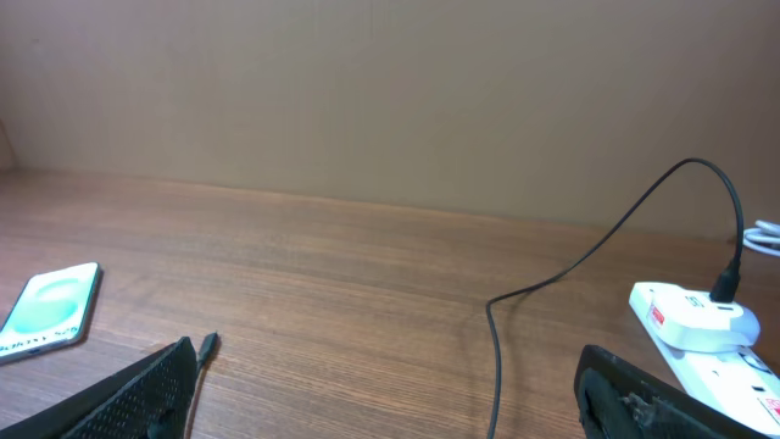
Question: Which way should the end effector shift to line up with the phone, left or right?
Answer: Left.

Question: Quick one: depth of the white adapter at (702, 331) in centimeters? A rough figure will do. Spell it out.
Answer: Thirty-one centimetres.

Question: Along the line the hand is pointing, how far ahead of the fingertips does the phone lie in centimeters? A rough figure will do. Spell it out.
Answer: Twenty-three centimetres.

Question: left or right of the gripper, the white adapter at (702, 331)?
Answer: Right.

